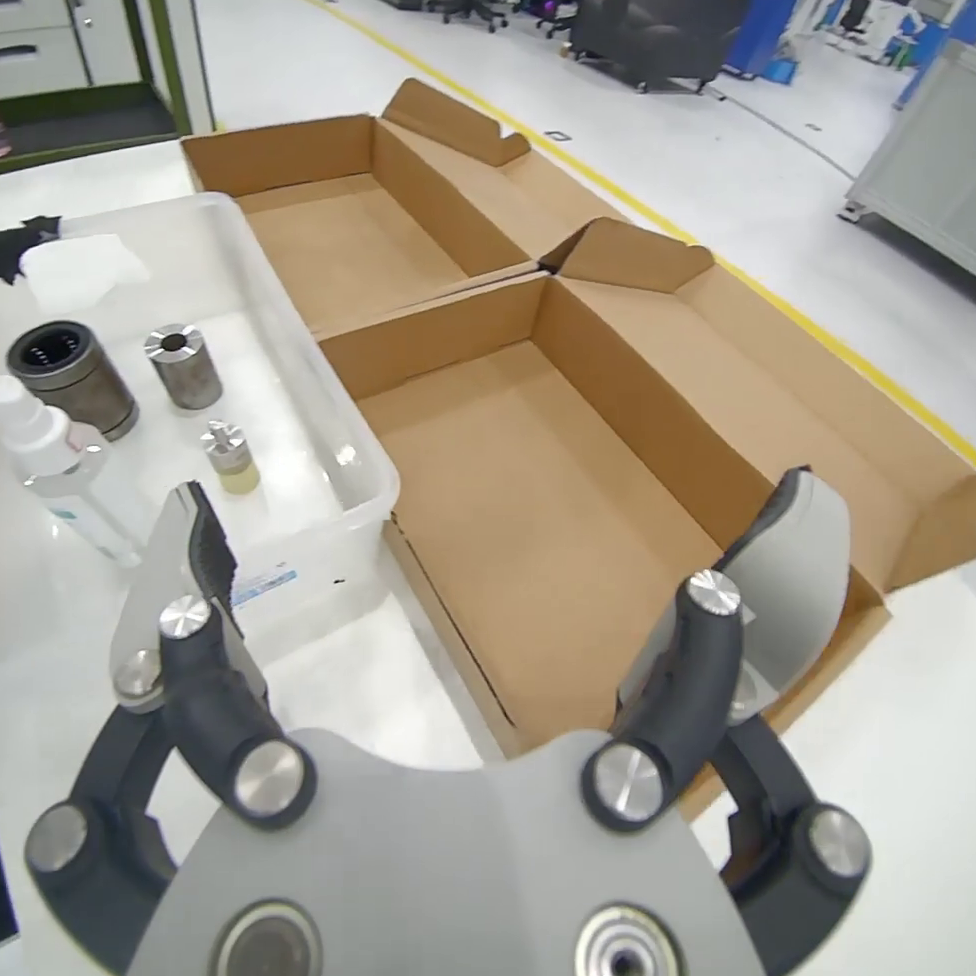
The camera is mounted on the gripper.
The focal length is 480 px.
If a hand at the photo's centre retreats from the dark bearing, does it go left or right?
right

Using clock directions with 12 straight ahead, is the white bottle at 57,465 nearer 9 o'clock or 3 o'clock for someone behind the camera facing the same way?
9 o'clock

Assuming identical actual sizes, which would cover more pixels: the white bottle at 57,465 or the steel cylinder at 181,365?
the white bottle

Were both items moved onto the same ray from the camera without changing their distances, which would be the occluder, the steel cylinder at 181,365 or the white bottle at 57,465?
the white bottle

